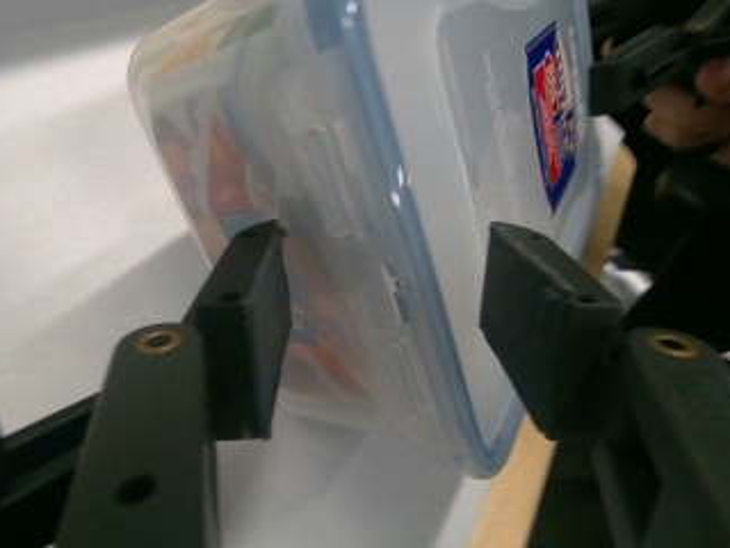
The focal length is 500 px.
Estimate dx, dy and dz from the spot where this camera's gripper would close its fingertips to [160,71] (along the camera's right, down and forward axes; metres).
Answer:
(-0.058, -0.052, 0.010)

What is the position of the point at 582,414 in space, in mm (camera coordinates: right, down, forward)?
(37, 24, 84)

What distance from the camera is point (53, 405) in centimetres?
12.4

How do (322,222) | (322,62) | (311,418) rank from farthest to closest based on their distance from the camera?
(311,418) → (322,222) → (322,62)

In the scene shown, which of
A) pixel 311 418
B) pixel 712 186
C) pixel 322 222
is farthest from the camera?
pixel 712 186

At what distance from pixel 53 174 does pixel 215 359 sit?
12.0 cm

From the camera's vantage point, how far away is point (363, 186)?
10.0cm

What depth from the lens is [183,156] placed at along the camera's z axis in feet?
0.443

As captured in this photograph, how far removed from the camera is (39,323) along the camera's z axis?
13.3 cm

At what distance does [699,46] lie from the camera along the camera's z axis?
0.198 meters

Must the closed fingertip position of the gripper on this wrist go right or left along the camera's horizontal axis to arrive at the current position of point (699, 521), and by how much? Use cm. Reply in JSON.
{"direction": "right", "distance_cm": 2.7}

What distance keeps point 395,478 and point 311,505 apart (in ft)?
0.104

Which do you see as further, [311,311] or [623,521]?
[311,311]

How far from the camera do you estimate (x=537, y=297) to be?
0.088 meters

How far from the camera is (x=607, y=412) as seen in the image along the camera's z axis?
0.078m

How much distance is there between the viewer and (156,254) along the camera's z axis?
16.2cm

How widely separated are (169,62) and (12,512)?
10.1cm

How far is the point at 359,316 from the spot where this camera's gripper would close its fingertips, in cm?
1.7

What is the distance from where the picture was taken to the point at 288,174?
0.110 m

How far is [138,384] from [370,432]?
0.370 ft

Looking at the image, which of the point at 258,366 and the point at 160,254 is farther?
the point at 160,254

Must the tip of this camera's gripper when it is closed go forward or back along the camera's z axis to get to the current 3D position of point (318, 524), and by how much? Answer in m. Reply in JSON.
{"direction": "forward", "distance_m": 0.030}

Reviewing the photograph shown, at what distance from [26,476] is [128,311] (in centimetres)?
8.9

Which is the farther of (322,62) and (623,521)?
(322,62)

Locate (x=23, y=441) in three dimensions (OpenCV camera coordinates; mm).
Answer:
(-46, 23, 65)

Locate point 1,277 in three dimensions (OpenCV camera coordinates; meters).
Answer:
(-0.101, 0.001, 0.134)

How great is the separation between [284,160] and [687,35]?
0.598 ft
